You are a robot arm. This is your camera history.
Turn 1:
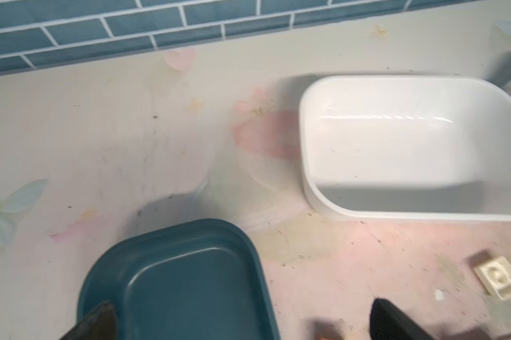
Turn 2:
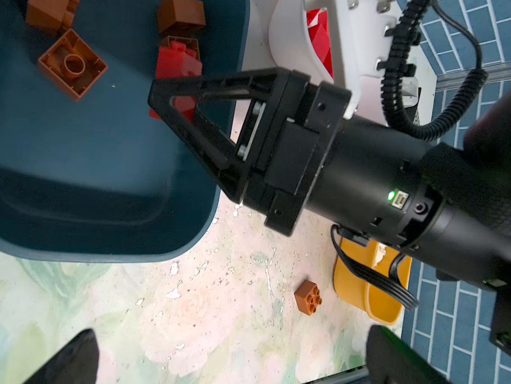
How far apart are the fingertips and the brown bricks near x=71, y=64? ~20.2 cm
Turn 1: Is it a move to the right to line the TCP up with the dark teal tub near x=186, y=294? no
